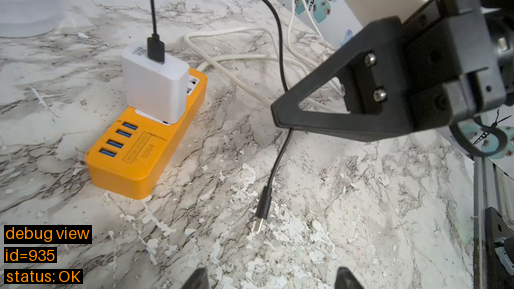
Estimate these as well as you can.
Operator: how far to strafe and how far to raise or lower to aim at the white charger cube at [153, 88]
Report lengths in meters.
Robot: 0.100 left, 0.045 up
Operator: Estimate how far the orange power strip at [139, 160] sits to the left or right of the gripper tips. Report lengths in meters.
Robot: 0.108 left
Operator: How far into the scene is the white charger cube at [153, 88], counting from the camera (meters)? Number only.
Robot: 0.194
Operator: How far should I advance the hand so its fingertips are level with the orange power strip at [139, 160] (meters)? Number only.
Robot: 0.100
